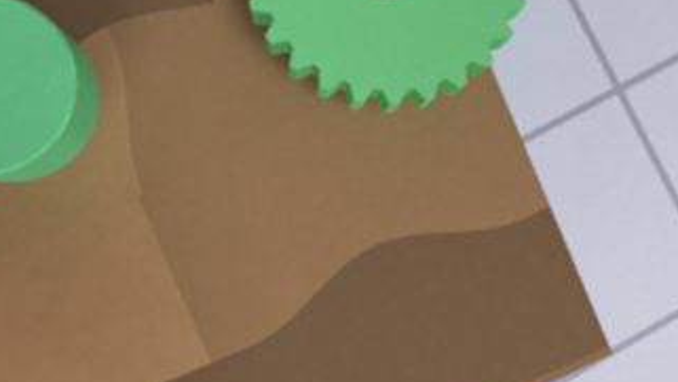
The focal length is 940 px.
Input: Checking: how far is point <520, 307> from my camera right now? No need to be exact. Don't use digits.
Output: Twenty centimetres.
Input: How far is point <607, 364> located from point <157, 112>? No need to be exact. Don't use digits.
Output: Eleven centimetres.
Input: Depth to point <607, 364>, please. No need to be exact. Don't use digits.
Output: Twenty-one centimetres.
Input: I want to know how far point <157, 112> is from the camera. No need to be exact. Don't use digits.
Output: Twenty centimetres.
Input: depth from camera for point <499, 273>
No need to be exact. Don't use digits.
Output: Twenty centimetres.
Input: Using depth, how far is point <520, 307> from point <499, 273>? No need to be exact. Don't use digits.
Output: One centimetre.
